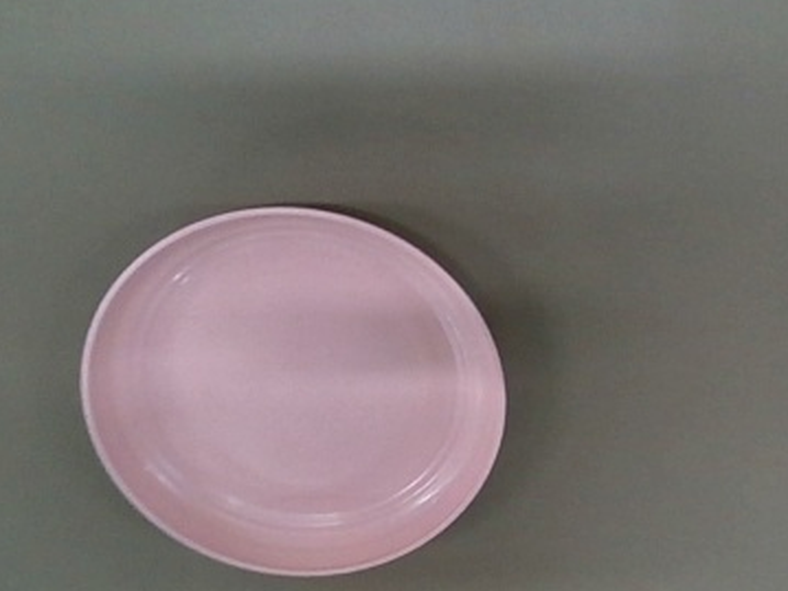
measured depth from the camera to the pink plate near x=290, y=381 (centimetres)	42.0
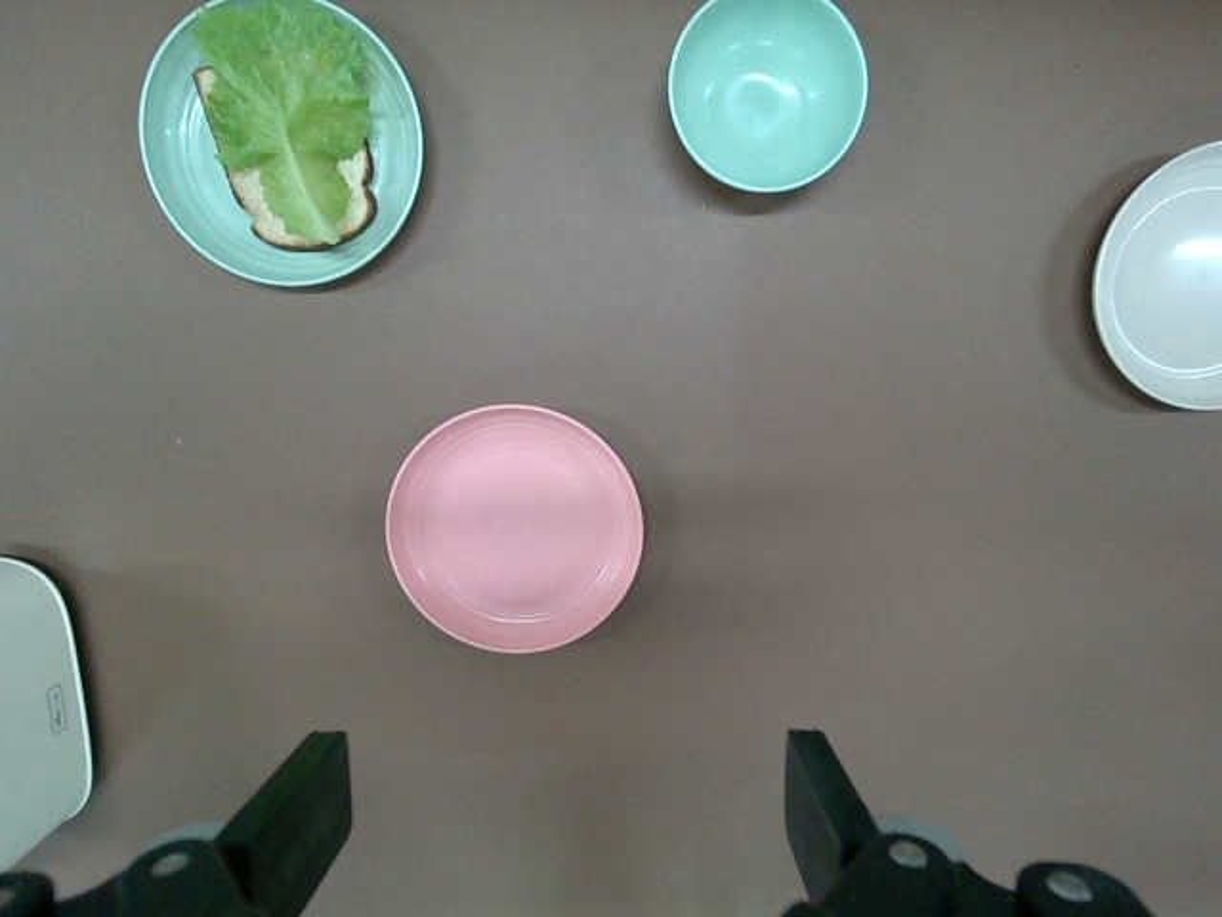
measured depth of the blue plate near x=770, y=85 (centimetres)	53.2
